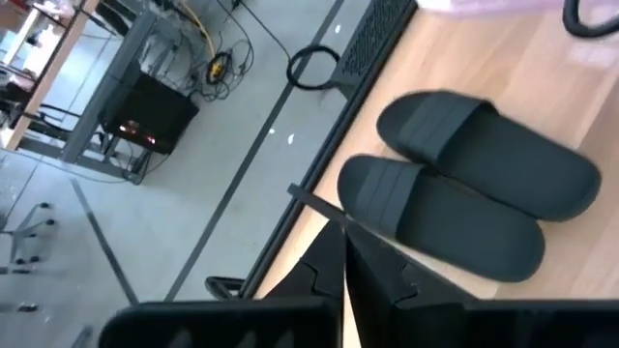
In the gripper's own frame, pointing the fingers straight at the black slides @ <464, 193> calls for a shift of 154 mm to the right and 77 mm down.
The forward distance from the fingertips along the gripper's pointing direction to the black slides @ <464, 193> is 215 mm.
